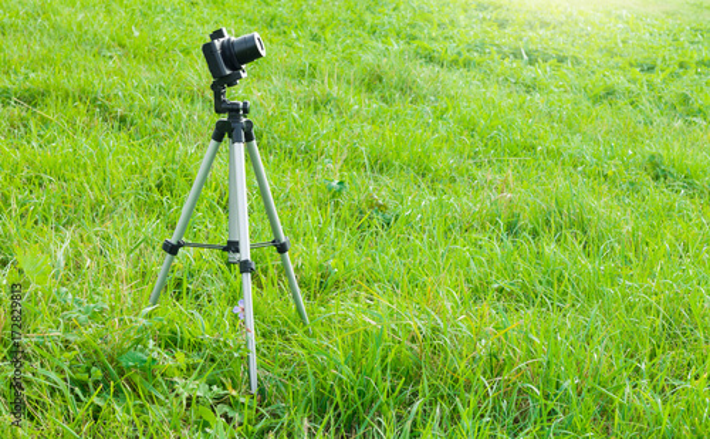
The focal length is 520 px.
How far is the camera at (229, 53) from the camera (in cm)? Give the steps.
Edge pixels: (202, 52), (265, 52)
Physical size ~ 27.2 cm
Apparent size = 265 - 202 = 63 px
Depth = focal length * physical size / apparent size = 520 * 27.2 / 63 = 224.5 cm
